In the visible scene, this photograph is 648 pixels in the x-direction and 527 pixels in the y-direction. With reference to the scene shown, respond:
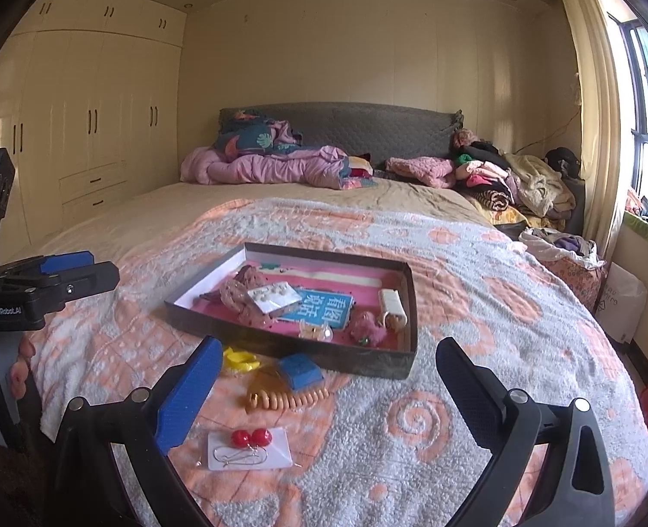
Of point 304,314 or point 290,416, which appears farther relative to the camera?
point 304,314

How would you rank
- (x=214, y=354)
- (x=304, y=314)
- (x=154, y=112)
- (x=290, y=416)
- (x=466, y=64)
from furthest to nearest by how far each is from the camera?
(x=154, y=112) > (x=466, y=64) > (x=304, y=314) > (x=290, y=416) > (x=214, y=354)

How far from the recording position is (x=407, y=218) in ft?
2.70

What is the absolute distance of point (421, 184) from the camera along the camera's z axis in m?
1.64

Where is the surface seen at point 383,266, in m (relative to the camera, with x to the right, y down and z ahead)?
(0.102, 0.006, 0.443)

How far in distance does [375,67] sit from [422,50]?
0.49 meters

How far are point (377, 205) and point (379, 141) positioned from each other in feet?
3.99

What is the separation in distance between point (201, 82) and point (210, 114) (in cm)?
44.0

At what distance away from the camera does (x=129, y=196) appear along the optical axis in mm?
2050

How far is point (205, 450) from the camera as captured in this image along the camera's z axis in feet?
0.55

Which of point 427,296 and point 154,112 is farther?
point 154,112

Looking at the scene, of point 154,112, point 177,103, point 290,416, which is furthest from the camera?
point 177,103

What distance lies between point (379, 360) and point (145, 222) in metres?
0.89

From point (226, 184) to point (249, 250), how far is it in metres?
1.20

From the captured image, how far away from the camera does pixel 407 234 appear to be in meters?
0.70

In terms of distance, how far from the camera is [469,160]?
59.20 inches

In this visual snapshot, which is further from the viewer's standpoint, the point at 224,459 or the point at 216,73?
the point at 216,73

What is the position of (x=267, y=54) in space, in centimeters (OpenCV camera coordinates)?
(-57.1, -206.7, 197.0)

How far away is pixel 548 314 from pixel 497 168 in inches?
57.11

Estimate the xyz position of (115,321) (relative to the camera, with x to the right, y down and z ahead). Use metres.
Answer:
(-0.306, 0.084, 0.291)

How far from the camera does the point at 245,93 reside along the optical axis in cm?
218.2

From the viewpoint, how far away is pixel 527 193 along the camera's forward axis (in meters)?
1.27

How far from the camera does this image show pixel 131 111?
1749 mm
